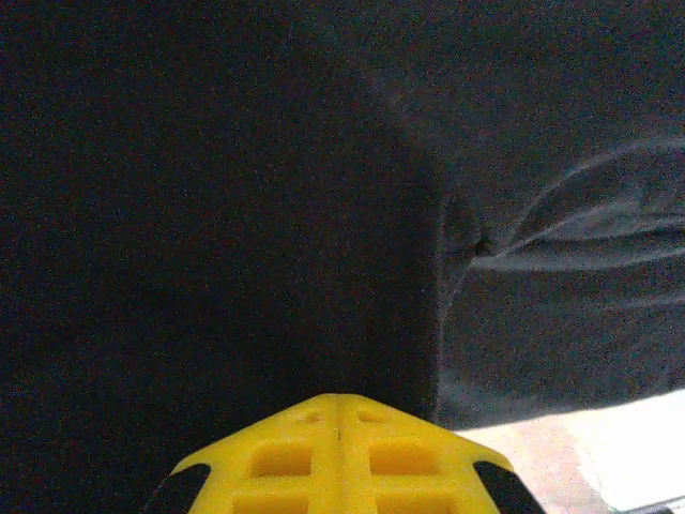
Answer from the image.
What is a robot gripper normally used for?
It is used for grasping and holding objects.
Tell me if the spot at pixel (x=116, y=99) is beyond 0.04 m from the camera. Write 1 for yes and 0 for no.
1
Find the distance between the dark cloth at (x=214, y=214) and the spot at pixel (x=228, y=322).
Around 0.028 m, point to point.
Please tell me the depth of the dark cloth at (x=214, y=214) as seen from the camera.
Roughly 0.101 m from the viewpoint.
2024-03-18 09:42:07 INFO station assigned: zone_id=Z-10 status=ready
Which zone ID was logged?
Z-10
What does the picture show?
A yellow gripper part with rectangular openings sits at the bottom edge in front of dark, creased fabric, with a bright area at the lower right.
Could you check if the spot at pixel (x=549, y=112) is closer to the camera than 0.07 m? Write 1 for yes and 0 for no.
0
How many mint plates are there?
There are no mint plates in view.
